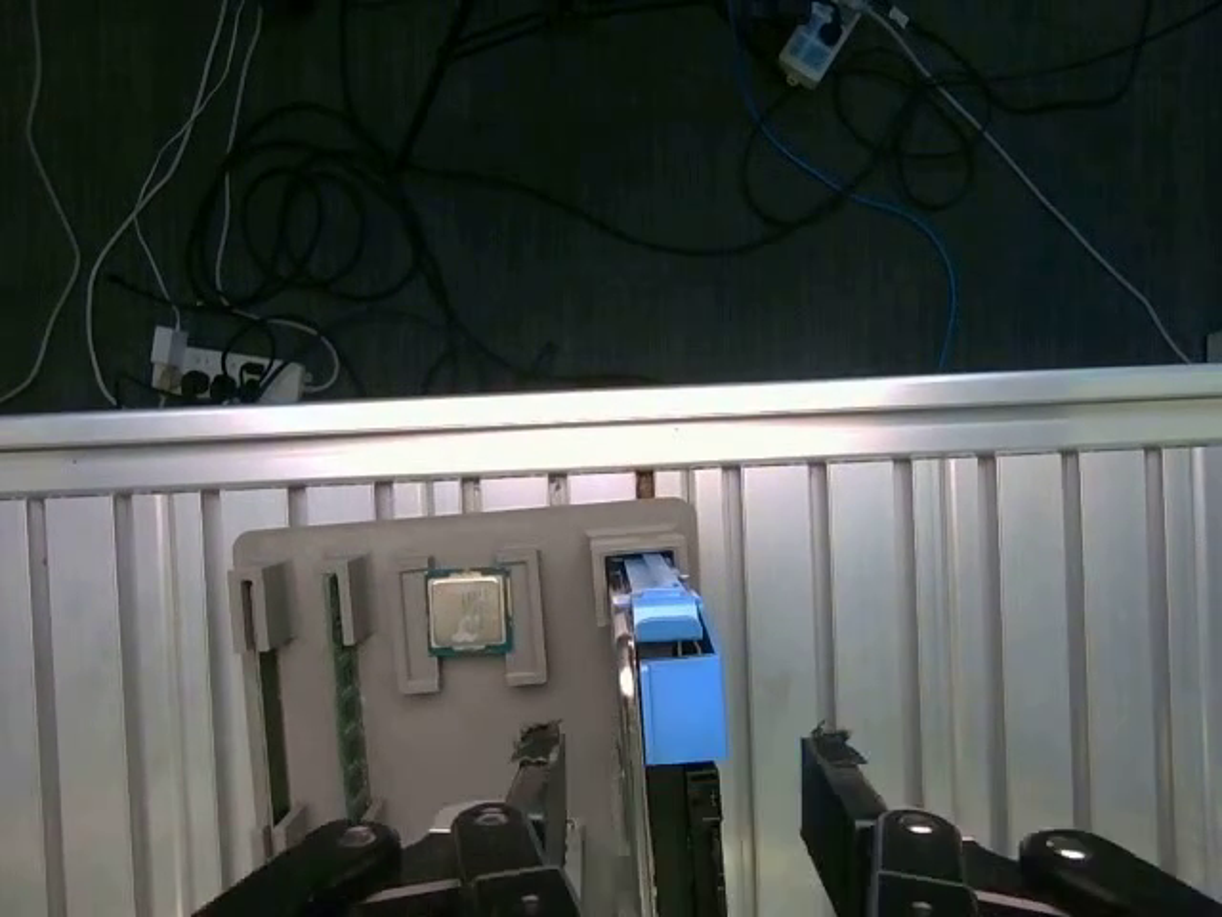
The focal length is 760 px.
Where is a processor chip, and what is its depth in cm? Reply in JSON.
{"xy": [468, 600], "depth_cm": 32.4}
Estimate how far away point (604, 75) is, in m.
1.142
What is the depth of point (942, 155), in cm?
115.7
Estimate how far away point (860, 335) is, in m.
1.158
